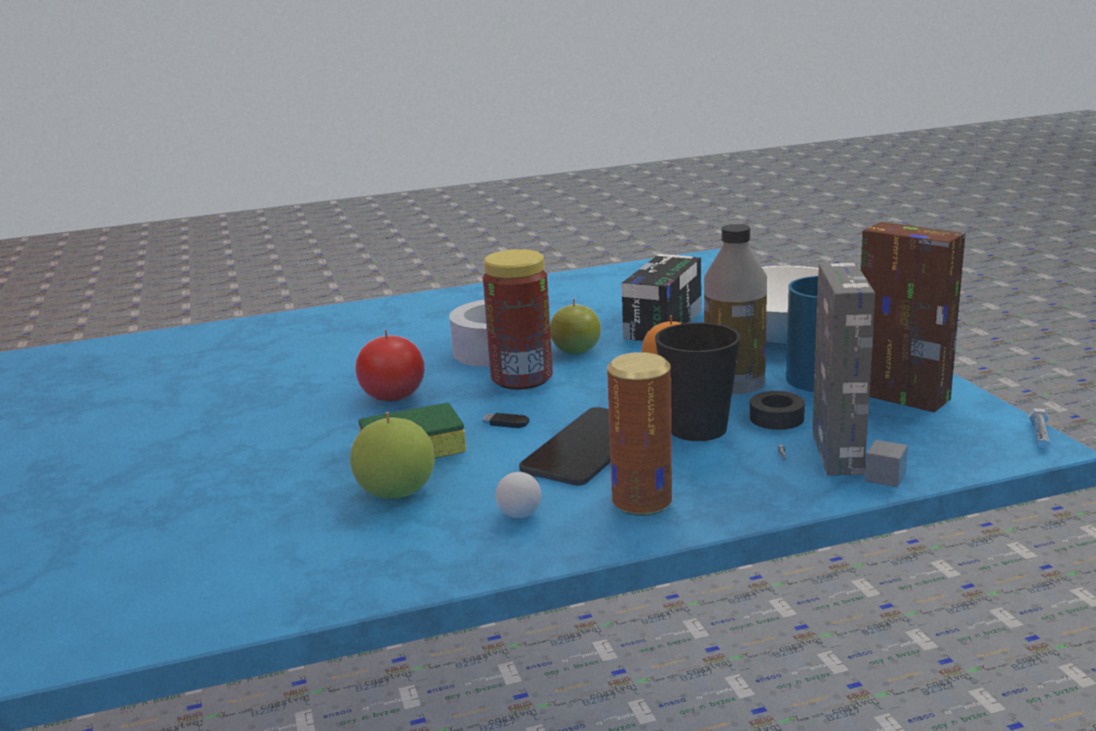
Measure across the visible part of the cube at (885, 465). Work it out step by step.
Real size ≈ 3.7 cm
Edge pixels: (882, 483), (890, 442)
Size in the image = sqrt((890 - 882)^2 + (483 - 442)^2) = 42 px
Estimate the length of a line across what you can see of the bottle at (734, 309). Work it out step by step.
Real size ≈ 6.5 cm
Edge pixels: (704, 309), (766, 309)
Size in the image = 766 - 704 = 62 px
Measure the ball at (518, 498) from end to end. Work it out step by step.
Real size ≈ 3.9 cm
Edge pixels: (518, 472), (518, 518)
Size in the image = 518 - 472 = 46 px
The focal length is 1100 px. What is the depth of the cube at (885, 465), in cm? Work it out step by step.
Depth = focal length * real size / size in the image = 1100 * 3.7 / 42 = 96.9 cm
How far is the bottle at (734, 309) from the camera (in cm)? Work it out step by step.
Depth = focal length * real size / size in the image = 1100 * 6.5 / 62 = 115.3 cm
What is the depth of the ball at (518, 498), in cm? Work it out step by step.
Depth = focal length * real size / size in the image = 1100 * 3.9 / 46 = 93.3 cm
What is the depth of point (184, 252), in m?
4.605
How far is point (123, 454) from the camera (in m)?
1.129
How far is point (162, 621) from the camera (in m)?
0.844
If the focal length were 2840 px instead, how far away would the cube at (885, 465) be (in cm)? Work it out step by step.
Depth = focal length * real size / size in the image = 2840 * 3.7 / 42 = 250.2 cm
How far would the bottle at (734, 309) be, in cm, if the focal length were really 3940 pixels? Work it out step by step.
Depth = focal length * real size / size in the image = 3940 * 6.5 / 62 = 413.1 cm
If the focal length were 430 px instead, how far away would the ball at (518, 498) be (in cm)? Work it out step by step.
Depth = focal length * real size / size in the image = 430 * 3.9 / 46 = 36.5 cm
